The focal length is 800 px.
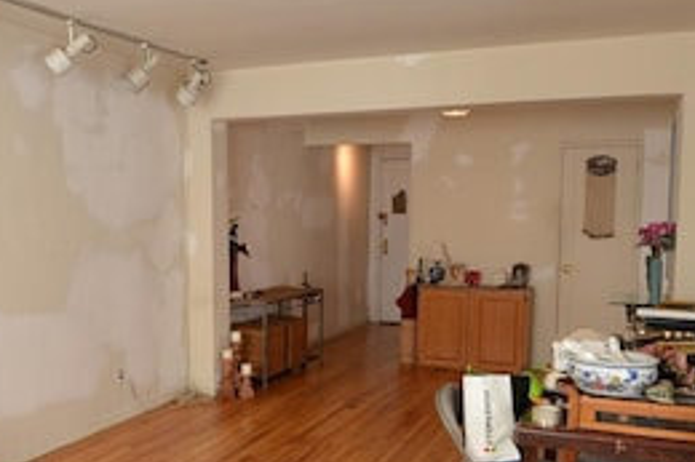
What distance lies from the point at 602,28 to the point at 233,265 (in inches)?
148

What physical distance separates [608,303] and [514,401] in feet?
15.4

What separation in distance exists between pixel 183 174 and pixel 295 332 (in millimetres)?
1955

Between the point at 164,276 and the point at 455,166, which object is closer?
the point at 164,276

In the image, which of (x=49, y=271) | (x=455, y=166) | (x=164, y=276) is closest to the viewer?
(x=49, y=271)

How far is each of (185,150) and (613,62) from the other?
10.3ft

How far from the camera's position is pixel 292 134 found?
8.73 m

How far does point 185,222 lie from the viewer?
6.40 metres

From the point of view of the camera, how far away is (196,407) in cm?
611

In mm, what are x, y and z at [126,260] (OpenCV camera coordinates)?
(-1616, 223, 5690)

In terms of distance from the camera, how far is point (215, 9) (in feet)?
14.1

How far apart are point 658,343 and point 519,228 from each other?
168 inches

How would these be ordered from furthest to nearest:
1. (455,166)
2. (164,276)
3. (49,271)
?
(455,166) > (164,276) > (49,271)

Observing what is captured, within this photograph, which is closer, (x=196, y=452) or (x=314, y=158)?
(x=196, y=452)

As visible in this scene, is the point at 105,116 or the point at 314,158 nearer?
the point at 105,116

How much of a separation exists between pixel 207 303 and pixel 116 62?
1.99 meters

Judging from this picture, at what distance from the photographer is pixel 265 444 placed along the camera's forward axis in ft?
17.1

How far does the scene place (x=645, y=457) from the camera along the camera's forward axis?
110 inches

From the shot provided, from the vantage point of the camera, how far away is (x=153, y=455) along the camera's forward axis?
487 cm

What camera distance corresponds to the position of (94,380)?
531 centimetres

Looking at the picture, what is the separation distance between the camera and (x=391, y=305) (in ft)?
35.6

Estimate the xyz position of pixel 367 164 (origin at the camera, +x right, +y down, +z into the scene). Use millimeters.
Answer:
(214, -833, 10762)

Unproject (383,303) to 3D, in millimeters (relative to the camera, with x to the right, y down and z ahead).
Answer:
(446, 1008, 10873)
